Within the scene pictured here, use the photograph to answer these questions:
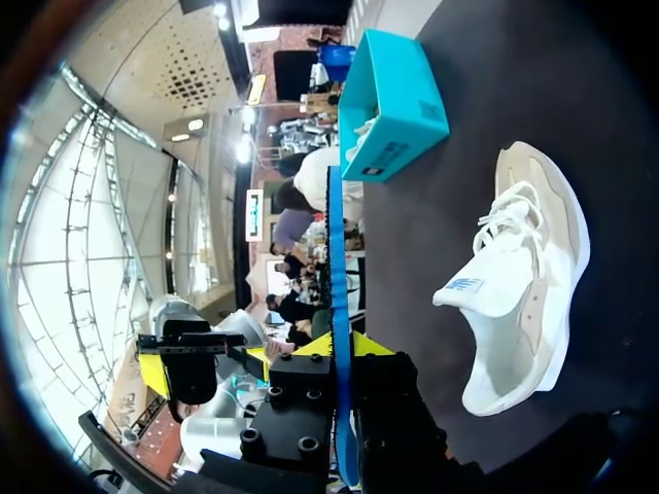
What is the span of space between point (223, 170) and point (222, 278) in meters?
3.599

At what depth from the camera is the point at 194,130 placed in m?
4.509

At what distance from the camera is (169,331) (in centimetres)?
17.9

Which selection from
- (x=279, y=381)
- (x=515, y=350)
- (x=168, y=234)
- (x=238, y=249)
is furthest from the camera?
(x=238, y=249)

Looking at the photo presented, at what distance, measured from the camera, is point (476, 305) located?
0.111m

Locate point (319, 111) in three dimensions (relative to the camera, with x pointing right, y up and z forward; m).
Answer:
(-0.563, 3.282, 4.248)

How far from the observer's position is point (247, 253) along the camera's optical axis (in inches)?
266.74

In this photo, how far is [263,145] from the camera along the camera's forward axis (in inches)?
218.70

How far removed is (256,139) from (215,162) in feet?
4.733

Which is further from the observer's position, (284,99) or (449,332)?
(284,99)

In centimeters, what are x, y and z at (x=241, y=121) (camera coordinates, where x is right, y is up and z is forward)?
(-297.7, 381.1, 495.3)

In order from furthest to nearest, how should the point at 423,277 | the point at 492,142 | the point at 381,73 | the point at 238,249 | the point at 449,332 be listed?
the point at 238,249, the point at 423,277, the point at 449,332, the point at 381,73, the point at 492,142

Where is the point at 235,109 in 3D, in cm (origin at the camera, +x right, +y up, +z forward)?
(-312.7, 413.1, 465.8)

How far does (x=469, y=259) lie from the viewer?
0.316m

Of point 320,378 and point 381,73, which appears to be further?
point 381,73

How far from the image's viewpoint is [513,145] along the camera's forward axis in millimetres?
154

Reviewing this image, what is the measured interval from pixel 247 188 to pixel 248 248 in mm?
1968

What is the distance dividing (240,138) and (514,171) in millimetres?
6876

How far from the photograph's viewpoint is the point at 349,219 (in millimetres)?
1292

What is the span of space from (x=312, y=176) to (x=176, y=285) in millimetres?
6094

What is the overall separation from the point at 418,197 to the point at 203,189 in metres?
6.961

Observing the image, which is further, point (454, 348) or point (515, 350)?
point (454, 348)

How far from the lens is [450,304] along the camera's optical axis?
13.0 centimetres
